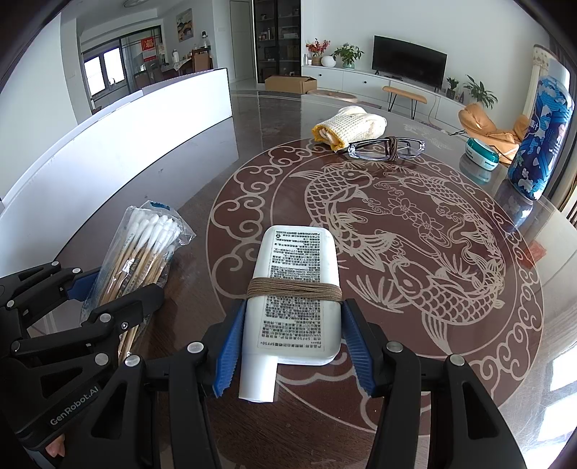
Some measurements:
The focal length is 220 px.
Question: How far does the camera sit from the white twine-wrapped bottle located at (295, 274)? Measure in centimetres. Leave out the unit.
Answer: 12.1

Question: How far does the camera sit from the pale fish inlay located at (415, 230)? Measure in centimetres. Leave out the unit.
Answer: 16.9

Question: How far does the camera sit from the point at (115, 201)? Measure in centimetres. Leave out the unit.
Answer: 20.5

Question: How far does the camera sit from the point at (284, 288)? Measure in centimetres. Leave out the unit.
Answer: 11.4

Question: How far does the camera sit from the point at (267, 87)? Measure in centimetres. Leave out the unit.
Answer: 241.1

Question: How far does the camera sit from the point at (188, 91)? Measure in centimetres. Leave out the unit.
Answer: 23.8

